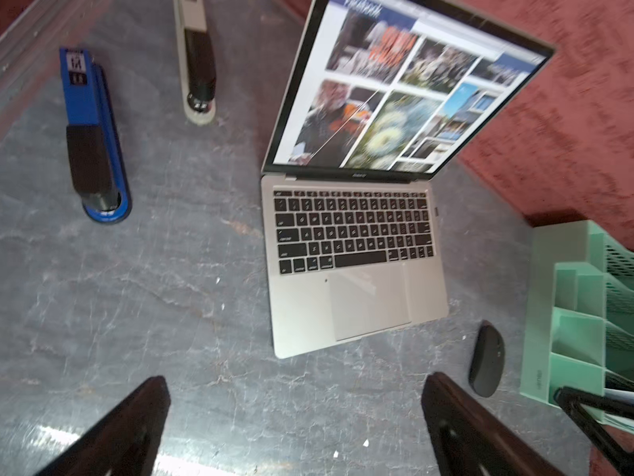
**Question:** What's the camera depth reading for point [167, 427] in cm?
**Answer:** approximately 26.5 centimetres

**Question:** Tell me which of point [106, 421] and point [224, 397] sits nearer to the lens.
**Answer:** point [106, 421]

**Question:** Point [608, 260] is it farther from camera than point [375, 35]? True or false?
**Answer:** true

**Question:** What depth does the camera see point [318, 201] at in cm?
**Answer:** approximately 37.1 centimetres

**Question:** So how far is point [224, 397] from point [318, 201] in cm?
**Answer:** approximately 25.1 centimetres

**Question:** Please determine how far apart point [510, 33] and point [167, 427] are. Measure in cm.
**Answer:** approximately 50.9 centimetres

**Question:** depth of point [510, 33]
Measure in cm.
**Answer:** approximately 28.1 centimetres

